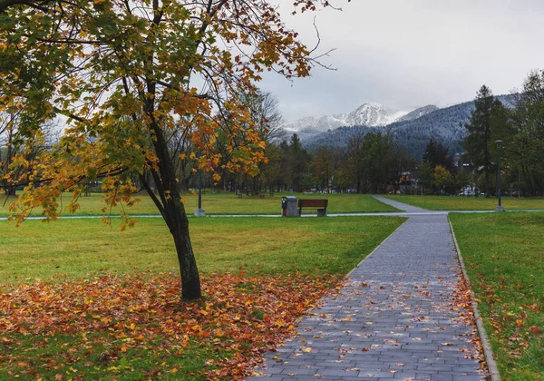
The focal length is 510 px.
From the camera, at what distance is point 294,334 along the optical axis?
6.11 m

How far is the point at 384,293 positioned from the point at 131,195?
180 inches

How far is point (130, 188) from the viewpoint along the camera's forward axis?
20.2 ft

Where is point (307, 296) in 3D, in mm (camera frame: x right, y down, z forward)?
(597, 1761, 8508)

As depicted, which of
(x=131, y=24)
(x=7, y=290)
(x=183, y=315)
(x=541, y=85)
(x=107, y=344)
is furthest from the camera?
(x=541, y=85)

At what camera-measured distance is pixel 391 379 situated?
452 centimetres

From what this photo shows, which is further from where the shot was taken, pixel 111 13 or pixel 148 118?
pixel 148 118

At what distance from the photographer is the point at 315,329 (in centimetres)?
633

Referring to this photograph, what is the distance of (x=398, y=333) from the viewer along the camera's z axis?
20.0 feet

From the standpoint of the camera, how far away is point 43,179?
6.12 metres

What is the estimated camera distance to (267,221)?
25.0 metres

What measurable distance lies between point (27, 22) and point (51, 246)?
11649 millimetres

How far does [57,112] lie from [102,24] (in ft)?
3.79

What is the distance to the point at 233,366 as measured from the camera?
4980mm

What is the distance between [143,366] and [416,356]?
271 cm

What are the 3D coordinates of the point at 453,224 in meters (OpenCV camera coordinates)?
(8.28, 1.55, 23.25)

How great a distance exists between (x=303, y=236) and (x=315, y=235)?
0.51 metres

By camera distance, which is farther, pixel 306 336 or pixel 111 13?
pixel 306 336

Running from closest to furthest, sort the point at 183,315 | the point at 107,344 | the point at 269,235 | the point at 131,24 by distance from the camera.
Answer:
the point at 131,24, the point at 107,344, the point at 183,315, the point at 269,235

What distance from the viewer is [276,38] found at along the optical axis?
7.39 meters

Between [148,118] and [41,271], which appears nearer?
[148,118]

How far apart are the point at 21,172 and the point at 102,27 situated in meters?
3.83

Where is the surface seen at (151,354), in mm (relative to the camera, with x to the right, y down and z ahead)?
(-1232, 1678, 5234)
